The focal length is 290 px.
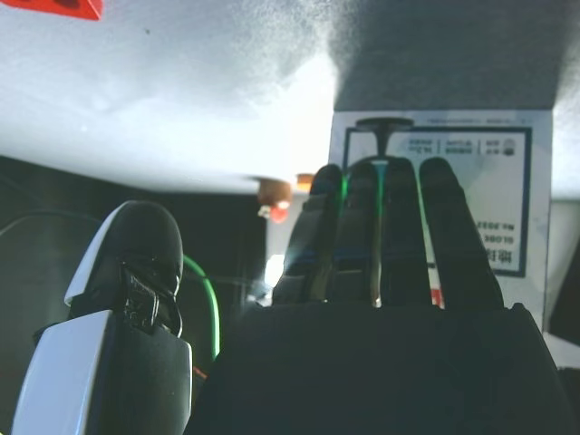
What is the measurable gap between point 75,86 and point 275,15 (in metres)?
0.201

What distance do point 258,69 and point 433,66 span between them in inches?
3.94

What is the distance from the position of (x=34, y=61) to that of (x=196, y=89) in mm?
117

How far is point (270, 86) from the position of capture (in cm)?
19.6

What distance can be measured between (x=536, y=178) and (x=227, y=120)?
23.2 centimetres

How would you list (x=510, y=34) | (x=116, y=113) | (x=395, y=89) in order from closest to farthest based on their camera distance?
(x=510, y=34)
(x=395, y=89)
(x=116, y=113)

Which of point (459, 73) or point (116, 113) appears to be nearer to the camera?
point (459, 73)

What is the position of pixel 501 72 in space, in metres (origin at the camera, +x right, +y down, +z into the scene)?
(0.101, -0.080, 0.150)

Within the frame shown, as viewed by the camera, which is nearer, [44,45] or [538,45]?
[538,45]

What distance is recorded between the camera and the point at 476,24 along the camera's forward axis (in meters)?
0.124

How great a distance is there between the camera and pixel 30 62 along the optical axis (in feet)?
0.674

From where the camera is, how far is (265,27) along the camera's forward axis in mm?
145

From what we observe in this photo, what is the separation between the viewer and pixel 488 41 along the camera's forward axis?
132 mm

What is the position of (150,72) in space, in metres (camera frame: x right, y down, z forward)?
(-0.106, -0.105, 0.199)

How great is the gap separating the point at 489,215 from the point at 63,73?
30.9cm

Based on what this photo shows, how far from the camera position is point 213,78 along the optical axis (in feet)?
0.646

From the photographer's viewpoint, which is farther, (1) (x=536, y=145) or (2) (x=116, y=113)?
(2) (x=116, y=113)

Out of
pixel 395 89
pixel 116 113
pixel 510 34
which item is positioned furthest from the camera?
pixel 116 113

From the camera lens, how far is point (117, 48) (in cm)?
17.8

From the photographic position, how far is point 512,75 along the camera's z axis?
0.152m

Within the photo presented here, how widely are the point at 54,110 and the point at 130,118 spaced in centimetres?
8.3

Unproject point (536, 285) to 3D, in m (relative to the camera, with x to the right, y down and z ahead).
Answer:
(0.116, 0.030, 0.148)

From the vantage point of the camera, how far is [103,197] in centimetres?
72.3
